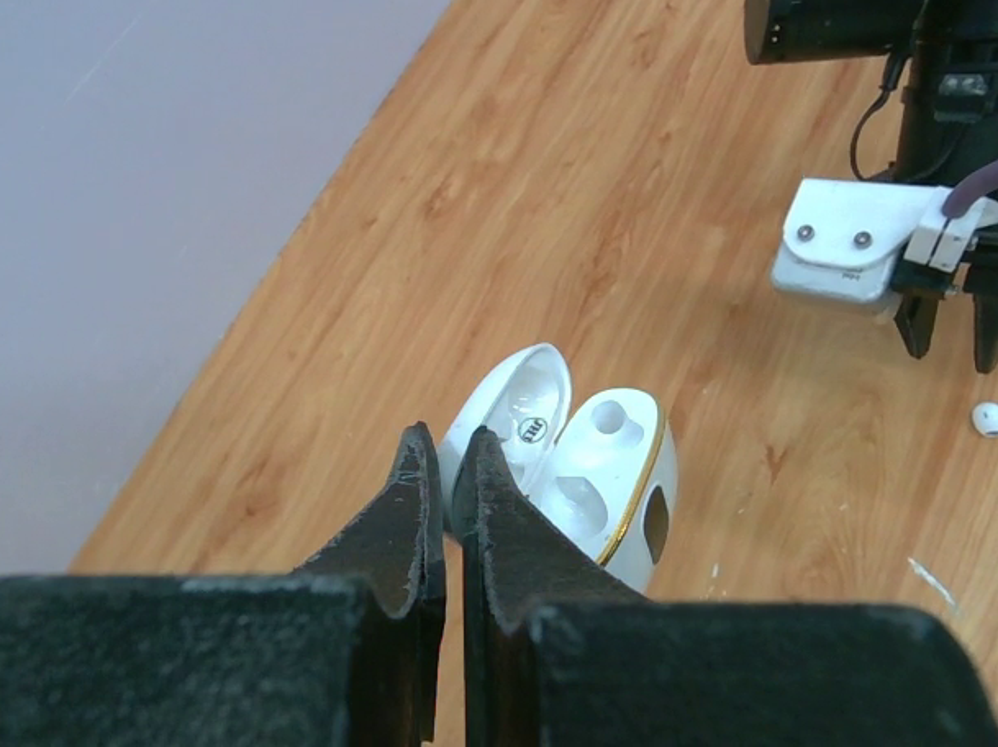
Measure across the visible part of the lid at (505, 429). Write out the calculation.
True size ~ 2.1 cm
Opposite edges: (467, 402), (545, 457)
Apparent size = sqrt((545 - 467)**2 + (457 - 402)**2) = 95 px
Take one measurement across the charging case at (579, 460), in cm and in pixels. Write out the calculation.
True size ~ 5.1 cm
Opposite edges: (463, 407), (674, 505)
Apparent size = sqrt((674 - 463)**2 + (505 - 407)**2) = 233 px
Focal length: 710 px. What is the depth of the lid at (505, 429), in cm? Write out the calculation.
Distance from the camera = focal length * true size / apparent size = 710 * 2.1 / 95 = 15.7 cm
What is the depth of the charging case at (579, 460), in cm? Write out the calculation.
Distance from the camera = focal length * true size / apparent size = 710 * 5.1 / 233 = 15.5 cm
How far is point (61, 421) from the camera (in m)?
0.58
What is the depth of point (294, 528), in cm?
53.9
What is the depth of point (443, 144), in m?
0.70
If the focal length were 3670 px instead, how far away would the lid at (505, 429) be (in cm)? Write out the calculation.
Distance from the camera = focal length * true size / apparent size = 3670 * 2.1 / 95 = 81.1 cm
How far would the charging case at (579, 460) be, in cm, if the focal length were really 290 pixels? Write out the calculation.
Distance from the camera = focal length * true size / apparent size = 290 * 5.1 / 233 = 6.3 cm
